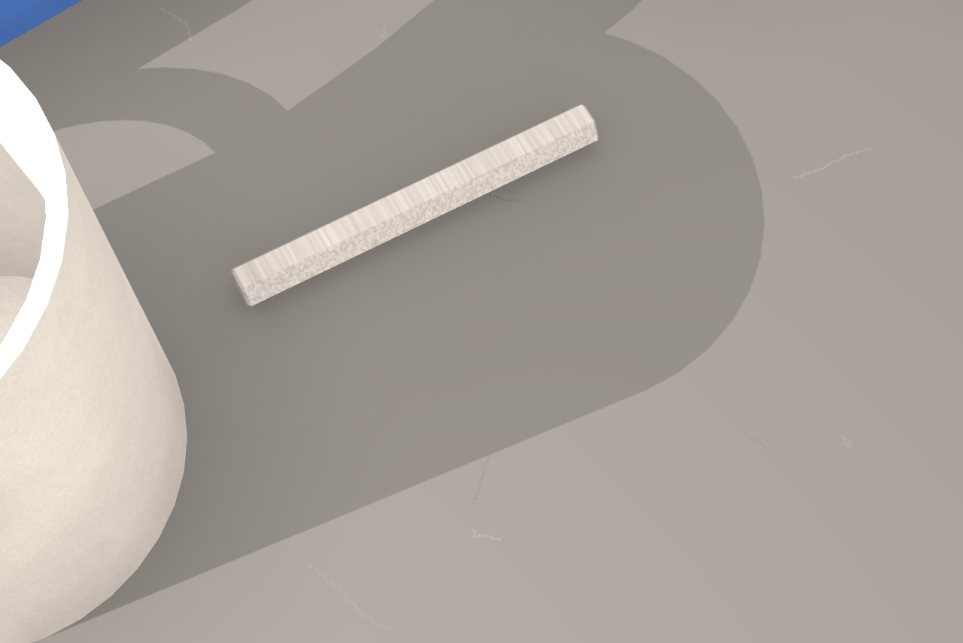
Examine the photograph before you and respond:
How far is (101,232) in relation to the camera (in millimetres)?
224

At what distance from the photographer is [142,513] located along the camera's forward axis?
0.256 meters

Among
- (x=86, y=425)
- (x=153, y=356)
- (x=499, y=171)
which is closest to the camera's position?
(x=86, y=425)

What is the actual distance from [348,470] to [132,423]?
0.165ft

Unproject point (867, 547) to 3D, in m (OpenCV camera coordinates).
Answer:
(0.071, 0.041, 0.269)

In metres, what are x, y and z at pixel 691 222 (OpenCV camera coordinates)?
(0.042, -0.020, 0.296)

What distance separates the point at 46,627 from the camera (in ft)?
0.845

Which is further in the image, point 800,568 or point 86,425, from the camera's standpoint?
point 800,568

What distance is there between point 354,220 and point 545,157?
4.1cm

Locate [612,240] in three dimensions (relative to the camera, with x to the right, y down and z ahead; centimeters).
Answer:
(2.6, -1.6, 29.5)

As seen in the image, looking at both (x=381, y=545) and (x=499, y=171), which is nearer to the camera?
(x=381, y=545)

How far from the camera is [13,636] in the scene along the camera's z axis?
0.255 metres

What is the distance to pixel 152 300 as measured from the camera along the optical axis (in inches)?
11.38

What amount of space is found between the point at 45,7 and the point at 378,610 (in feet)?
0.488

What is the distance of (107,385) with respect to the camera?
0.222 metres

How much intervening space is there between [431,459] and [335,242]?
4.6 cm

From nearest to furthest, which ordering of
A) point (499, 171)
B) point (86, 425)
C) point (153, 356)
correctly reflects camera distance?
point (86, 425) < point (153, 356) < point (499, 171)

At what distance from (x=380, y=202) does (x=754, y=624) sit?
107mm

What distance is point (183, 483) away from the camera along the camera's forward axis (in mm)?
274

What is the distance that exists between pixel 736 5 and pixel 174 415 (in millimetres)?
150

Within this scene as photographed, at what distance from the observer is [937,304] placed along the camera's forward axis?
28.9 centimetres

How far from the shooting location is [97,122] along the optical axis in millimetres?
306
